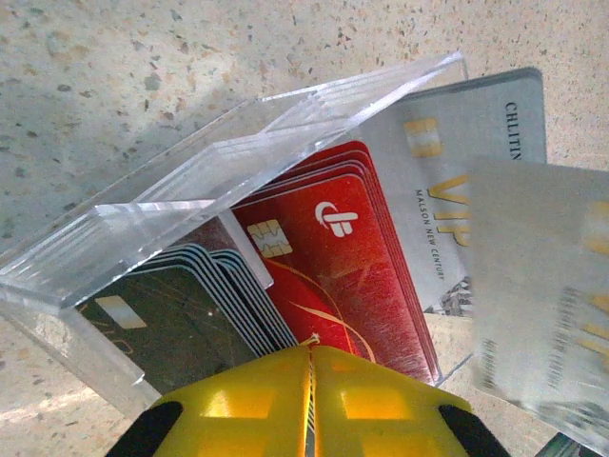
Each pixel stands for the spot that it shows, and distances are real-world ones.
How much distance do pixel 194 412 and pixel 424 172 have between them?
82 millimetres

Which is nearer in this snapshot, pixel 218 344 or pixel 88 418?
pixel 218 344

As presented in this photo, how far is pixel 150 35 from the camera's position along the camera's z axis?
0.339 ft

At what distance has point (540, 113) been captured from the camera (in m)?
0.08

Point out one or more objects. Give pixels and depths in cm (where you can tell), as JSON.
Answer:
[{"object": "thin pale card", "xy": [542, 305]}, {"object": "red cards", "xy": [324, 248], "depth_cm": 9.1}, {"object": "box", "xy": [190, 181]}]

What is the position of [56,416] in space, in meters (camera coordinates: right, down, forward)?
(-0.074, 0.057, 0.110)

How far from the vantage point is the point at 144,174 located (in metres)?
0.11

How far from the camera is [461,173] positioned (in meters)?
0.10

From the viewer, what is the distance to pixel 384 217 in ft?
0.29

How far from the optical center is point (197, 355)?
0.291ft

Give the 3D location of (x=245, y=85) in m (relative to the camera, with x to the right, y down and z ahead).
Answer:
(-0.020, -0.048, 0.124)

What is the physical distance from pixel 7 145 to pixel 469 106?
0.369 feet

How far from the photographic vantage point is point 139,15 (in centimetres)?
10.1

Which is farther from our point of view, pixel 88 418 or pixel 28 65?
pixel 88 418

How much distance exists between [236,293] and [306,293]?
0.02 meters

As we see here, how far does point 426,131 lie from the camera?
97 mm

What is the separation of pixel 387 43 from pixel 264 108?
0.07 m
